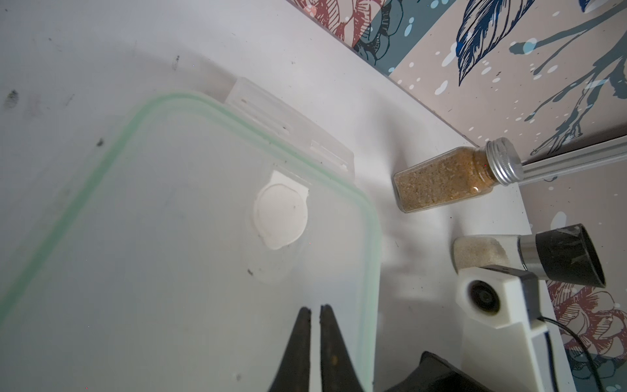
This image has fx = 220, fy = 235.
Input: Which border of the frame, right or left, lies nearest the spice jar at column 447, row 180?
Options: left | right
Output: right
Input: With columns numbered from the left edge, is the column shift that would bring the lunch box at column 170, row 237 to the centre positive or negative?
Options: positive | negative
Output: positive
